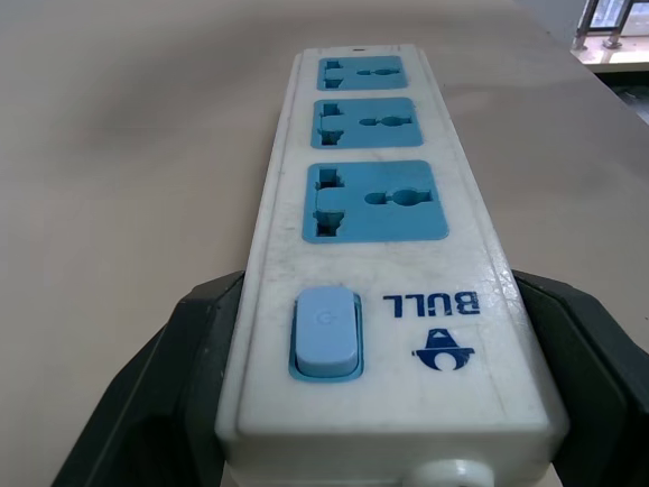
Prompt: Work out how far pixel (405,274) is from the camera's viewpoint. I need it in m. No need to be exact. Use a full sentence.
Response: Seen from the camera, pixel (405,274) lies at a depth of 0.09 metres.

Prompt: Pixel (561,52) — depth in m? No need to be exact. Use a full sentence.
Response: The estimated depth of pixel (561,52) from the camera is 0.28 metres.

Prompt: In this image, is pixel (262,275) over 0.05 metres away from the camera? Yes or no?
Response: yes

